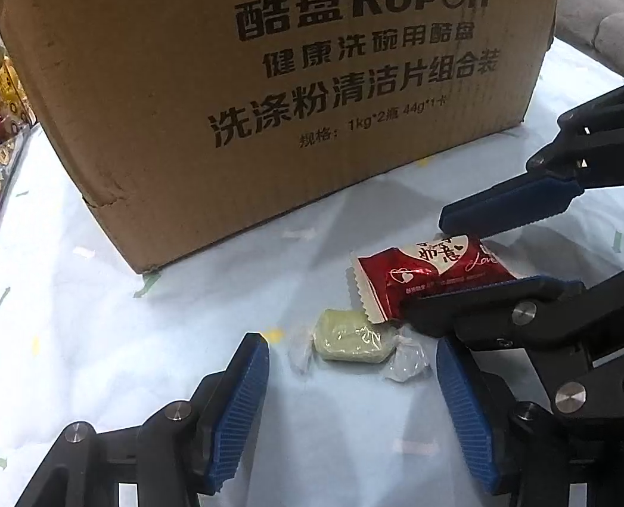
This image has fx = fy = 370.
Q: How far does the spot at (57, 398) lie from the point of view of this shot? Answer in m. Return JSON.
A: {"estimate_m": 0.120}
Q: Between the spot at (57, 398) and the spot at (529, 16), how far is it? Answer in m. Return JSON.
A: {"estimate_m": 0.275}
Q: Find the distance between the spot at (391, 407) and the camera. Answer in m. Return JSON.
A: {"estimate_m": 0.111}
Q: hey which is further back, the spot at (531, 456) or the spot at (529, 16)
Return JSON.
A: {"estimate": "spot at (529, 16)"}
